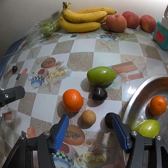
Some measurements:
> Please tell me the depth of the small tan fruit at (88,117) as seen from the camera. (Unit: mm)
approx. 134 mm
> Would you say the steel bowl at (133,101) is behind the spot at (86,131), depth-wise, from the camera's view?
nope
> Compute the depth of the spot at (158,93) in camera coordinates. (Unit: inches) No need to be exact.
approx. 5 in
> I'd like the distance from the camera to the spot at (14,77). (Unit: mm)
approx. 263 mm
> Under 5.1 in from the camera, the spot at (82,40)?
nope
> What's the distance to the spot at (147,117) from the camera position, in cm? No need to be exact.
approx. 13 cm
